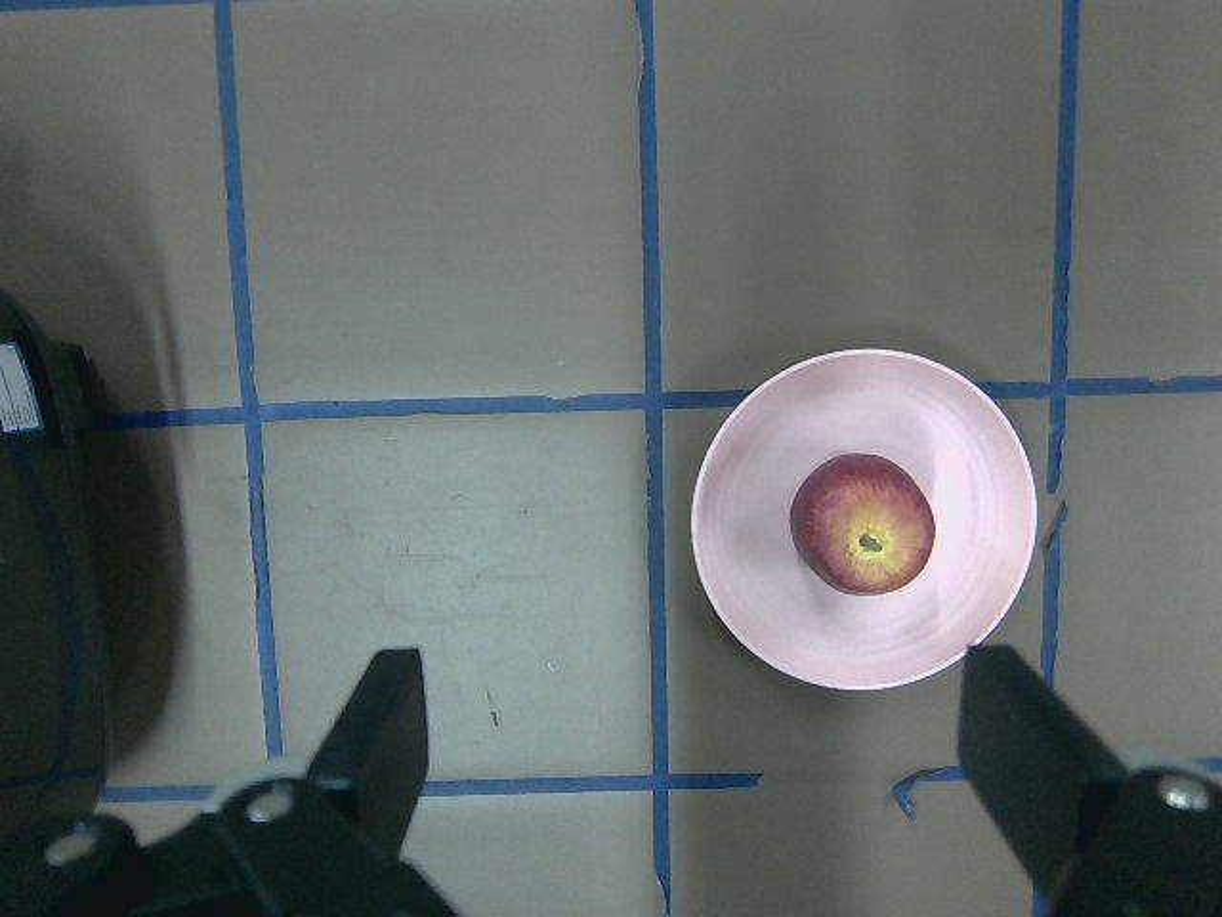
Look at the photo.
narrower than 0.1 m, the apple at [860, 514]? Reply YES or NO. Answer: YES
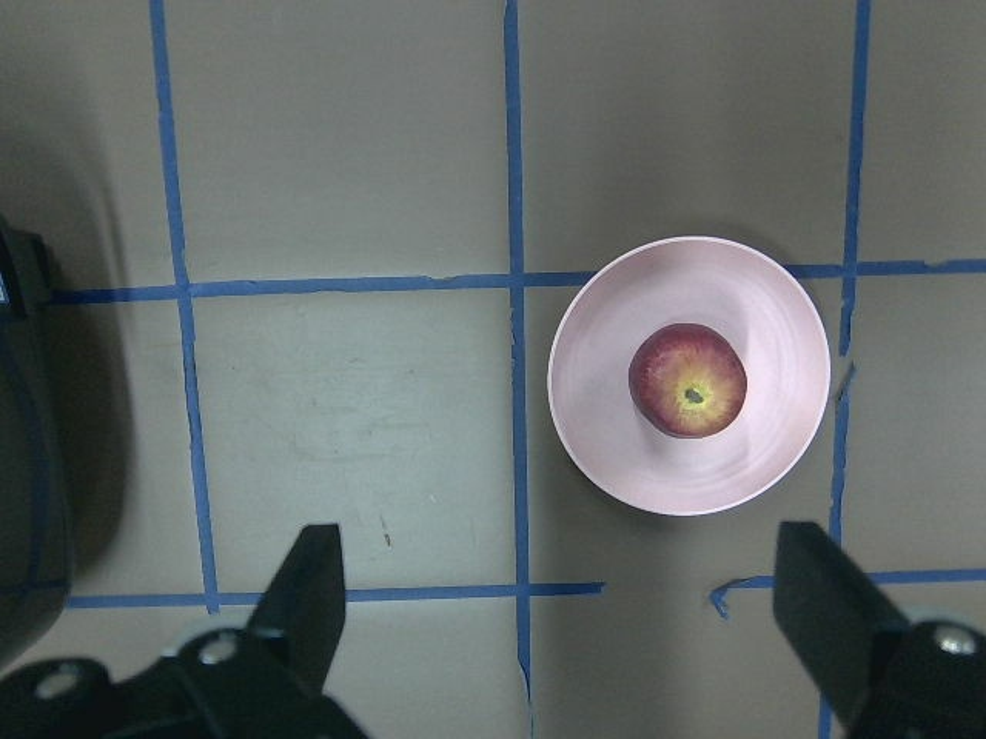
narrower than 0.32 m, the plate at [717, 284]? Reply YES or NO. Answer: YES
